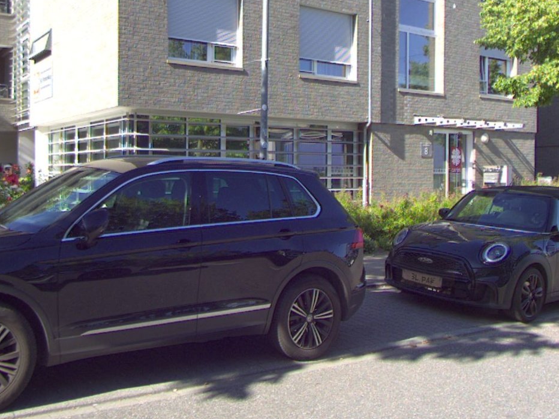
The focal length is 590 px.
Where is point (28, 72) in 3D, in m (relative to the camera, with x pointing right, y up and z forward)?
(-7.92, 4.16, 17.63)

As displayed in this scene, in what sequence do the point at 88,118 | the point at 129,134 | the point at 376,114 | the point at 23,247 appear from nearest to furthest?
the point at 23,247 → the point at 129,134 → the point at 88,118 → the point at 376,114

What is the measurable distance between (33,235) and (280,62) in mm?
12077

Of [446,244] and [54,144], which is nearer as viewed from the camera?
[446,244]

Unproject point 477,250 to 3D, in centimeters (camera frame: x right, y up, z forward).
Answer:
(218, -43, 701)

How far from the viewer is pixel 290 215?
16.8 feet

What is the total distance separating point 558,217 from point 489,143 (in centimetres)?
1312

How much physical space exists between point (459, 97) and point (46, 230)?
17.9m

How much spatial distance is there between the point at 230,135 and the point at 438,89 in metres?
7.60

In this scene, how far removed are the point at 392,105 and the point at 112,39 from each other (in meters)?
8.87

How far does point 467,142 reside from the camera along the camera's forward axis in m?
20.4

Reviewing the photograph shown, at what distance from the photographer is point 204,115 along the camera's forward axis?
14411 mm

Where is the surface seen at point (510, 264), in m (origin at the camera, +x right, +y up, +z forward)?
(2.52, -0.57, 6.99)

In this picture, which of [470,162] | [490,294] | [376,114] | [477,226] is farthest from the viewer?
[470,162]

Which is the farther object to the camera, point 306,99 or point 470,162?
point 470,162

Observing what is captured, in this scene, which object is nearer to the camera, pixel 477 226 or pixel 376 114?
pixel 477 226

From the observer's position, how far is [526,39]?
11.9 meters

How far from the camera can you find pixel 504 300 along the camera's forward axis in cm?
689

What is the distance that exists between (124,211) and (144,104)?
785 cm

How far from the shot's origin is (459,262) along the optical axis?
691cm

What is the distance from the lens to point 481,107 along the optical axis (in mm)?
20472

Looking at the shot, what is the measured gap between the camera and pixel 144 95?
12.8m

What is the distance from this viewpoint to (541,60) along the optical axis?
12.5 meters
